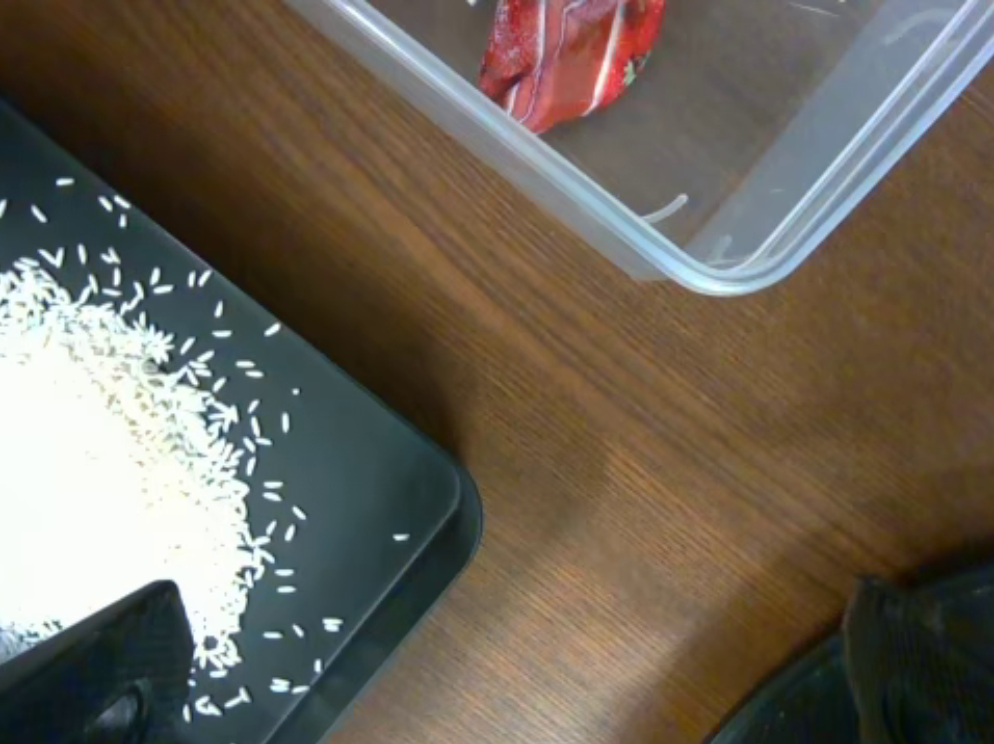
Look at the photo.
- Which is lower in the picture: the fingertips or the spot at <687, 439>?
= The fingertips.
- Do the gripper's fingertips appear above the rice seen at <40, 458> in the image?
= No.
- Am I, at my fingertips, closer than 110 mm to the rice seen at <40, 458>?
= No.
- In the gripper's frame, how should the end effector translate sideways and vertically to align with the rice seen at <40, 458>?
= Left by 174 mm; down by 62 mm.
